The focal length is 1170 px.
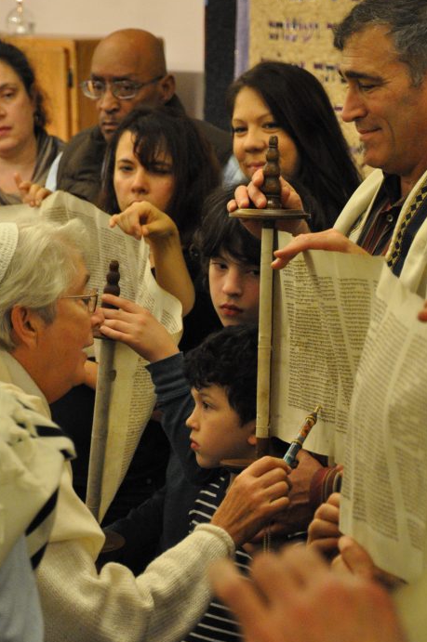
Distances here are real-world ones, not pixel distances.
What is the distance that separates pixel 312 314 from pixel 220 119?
383 centimetres

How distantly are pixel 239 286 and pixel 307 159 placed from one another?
0.55m

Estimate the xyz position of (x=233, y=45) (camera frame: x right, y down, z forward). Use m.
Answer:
(0.10, -1.35, 5.76)

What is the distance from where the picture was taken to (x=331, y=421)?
2049 millimetres

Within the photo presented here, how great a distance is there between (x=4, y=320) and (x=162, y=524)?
76cm

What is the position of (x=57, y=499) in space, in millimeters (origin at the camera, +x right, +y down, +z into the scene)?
(-206, 235, 1534)

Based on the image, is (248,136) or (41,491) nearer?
(41,491)

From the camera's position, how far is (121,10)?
6.59m

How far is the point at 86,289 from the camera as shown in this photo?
2564 millimetres

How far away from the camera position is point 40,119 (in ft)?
14.2

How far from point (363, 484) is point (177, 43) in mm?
5113

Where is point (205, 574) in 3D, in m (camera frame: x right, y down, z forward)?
(-0.01, 0.42, 1.93)

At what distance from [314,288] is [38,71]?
4.35 m

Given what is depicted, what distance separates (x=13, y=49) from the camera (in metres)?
4.23

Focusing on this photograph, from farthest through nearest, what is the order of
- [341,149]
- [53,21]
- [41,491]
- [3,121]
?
[53,21] → [3,121] → [341,149] → [41,491]

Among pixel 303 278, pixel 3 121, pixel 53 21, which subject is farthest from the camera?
pixel 53 21

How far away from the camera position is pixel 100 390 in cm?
266

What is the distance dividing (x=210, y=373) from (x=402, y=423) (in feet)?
2.80

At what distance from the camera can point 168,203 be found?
319cm

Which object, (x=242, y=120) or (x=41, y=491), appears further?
(x=242, y=120)

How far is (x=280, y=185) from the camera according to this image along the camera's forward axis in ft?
7.30

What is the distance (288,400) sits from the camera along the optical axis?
2.17m
